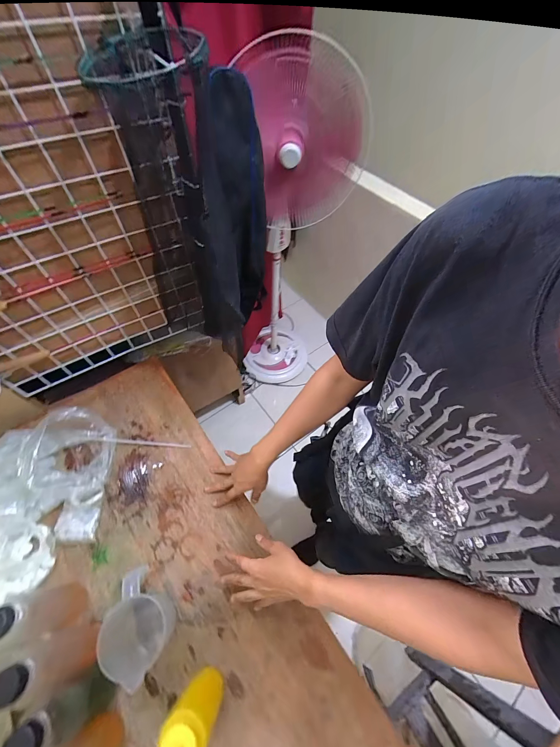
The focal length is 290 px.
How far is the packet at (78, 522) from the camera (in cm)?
60.4
